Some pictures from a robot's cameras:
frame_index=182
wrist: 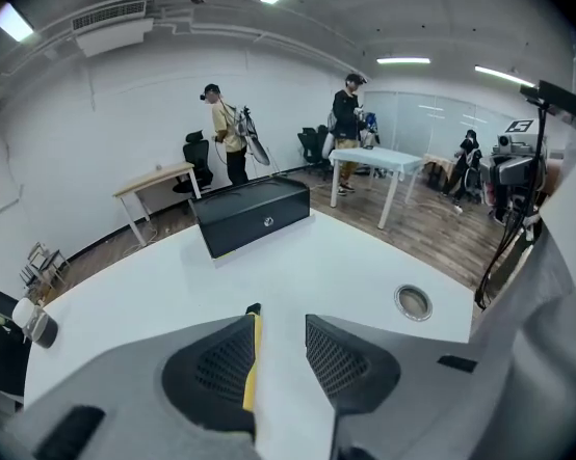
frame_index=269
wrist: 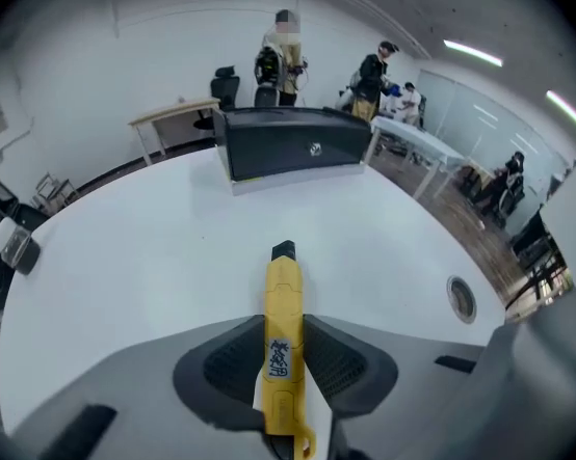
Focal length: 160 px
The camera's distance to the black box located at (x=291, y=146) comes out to 0.2 m.
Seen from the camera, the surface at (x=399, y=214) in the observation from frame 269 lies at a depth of 0.2 m.
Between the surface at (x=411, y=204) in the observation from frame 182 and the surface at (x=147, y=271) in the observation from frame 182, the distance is 3.0 m.
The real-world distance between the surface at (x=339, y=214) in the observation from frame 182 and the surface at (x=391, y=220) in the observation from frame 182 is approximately 0.7 m.
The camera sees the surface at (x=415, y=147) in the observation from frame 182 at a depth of 3.2 m.
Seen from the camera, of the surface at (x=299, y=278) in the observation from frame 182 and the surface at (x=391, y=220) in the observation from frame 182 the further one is the surface at (x=391, y=220) in the observation from frame 182.
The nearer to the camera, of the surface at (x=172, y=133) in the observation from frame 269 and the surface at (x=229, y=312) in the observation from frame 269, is the surface at (x=229, y=312) in the observation from frame 269.
